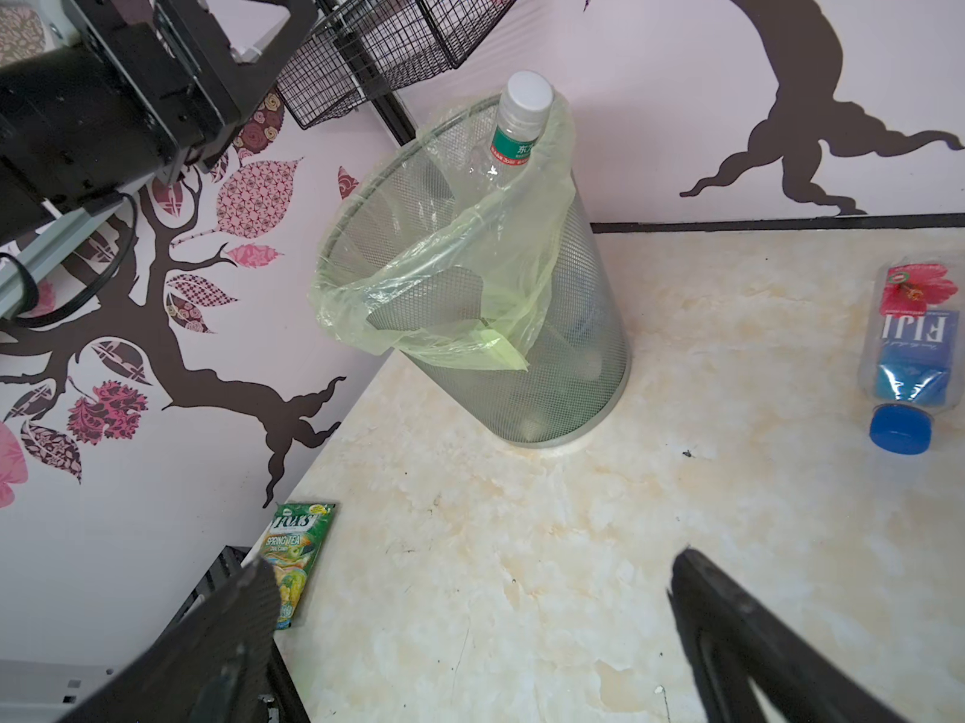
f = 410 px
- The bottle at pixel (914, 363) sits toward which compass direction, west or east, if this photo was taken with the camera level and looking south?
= west
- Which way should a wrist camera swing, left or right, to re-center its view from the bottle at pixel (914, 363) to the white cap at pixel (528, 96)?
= left
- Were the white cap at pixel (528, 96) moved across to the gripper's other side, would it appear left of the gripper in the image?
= yes
